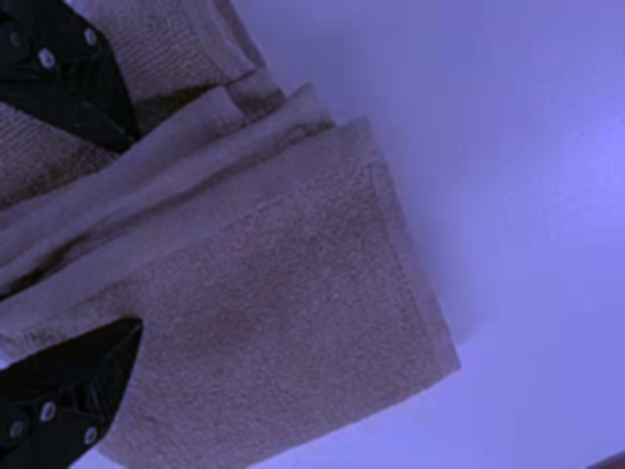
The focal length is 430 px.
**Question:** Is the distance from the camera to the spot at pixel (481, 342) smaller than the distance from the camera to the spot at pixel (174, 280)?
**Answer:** No.

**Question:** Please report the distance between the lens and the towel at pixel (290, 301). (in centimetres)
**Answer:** 21

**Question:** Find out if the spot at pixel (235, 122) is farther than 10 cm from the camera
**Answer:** Yes.

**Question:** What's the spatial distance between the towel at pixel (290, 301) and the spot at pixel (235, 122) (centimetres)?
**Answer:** 9

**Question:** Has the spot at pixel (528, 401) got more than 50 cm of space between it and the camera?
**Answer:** No.

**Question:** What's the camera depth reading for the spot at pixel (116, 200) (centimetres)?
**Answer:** 17

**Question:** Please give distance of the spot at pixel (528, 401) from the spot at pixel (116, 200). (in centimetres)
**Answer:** 28

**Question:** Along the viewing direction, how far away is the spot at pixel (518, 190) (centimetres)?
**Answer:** 22

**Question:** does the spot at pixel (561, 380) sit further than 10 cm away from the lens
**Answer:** Yes.

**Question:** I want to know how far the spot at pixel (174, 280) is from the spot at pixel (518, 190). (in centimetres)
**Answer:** 18

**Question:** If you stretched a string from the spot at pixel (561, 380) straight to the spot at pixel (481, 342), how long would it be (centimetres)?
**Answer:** 7

